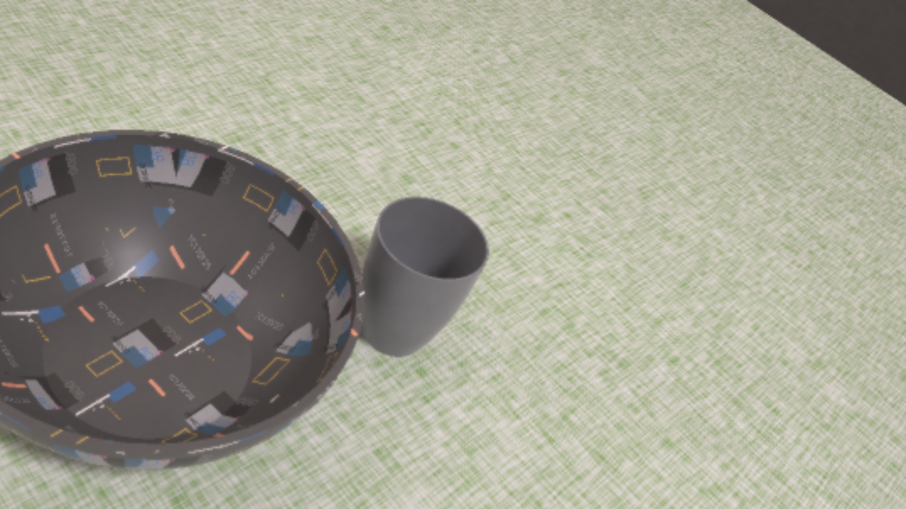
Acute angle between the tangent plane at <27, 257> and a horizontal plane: 51°
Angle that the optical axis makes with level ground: 41°
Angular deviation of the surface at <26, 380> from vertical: 46°
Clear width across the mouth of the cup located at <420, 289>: 50 mm
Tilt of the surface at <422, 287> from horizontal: 90°
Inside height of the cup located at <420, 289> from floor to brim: 60 mm
